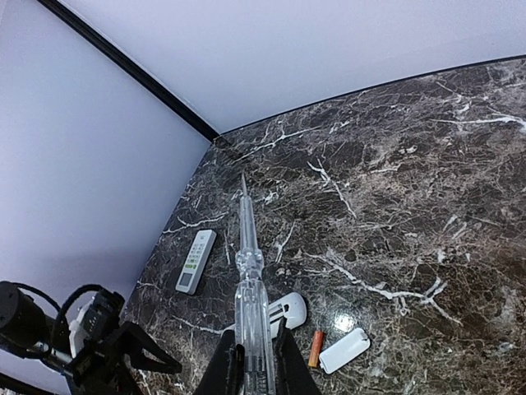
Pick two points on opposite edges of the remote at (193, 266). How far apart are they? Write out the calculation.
Real span ≈ 13.5 cm
Edges: (184, 291), (207, 229)
Span in pixels = √((207 - 184)² + (291 - 229)²) = 66 px
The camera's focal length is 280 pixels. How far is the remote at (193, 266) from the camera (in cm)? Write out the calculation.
Distance = focal length · real span / span in pixels = 280 · 13.5 / 66 = 57.3 cm
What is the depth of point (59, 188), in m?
0.636
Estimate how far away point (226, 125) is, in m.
0.884
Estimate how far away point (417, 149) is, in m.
0.342
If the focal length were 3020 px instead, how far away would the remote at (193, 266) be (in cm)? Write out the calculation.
Distance = focal length · real span / span in pixels = 3020 · 13.5 / 66 = 617.7 cm
